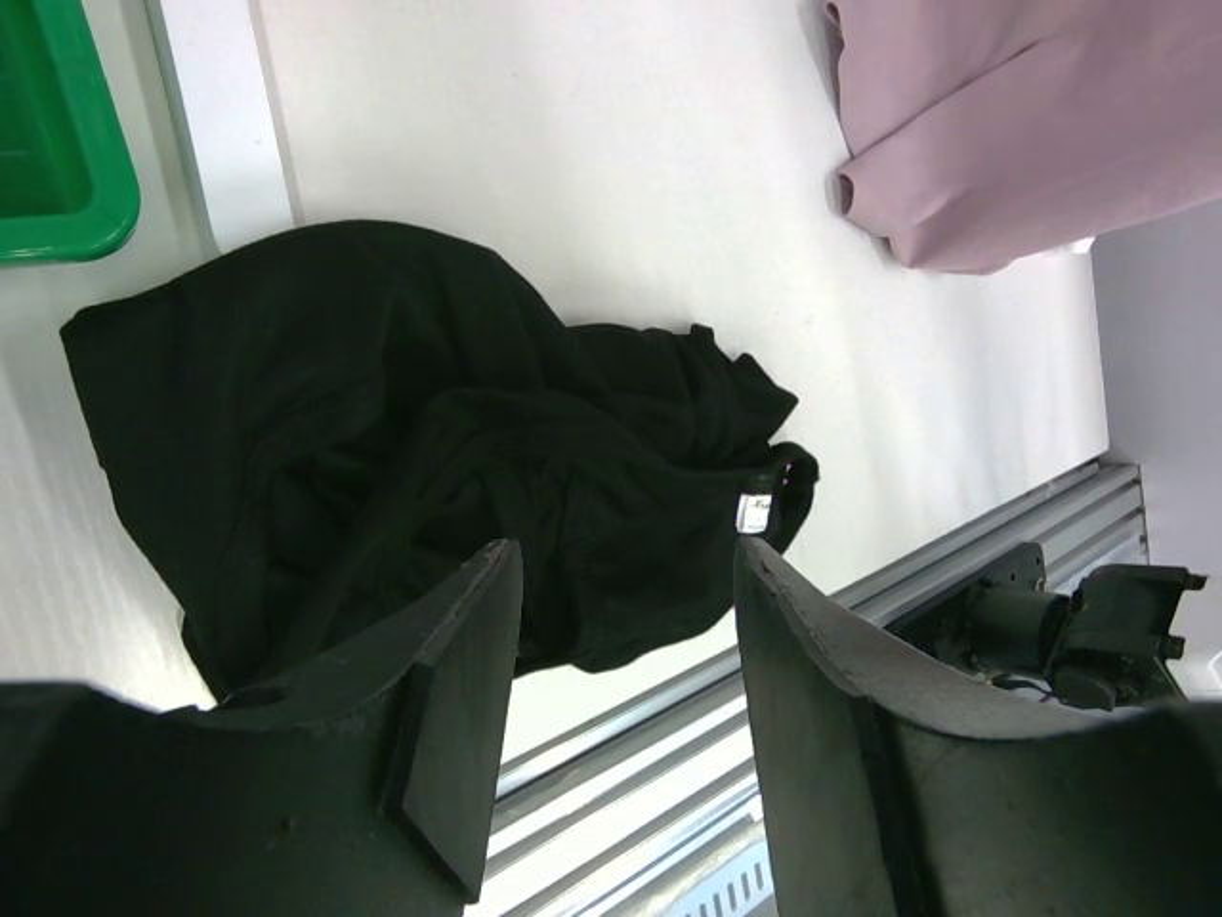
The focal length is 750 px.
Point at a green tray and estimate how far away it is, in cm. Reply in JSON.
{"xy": [48, 163], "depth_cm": 24.1}
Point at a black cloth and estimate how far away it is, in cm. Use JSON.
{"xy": [346, 405], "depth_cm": 25.3}
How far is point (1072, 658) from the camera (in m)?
0.458
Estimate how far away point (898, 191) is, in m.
0.478
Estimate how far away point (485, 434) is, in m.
0.287
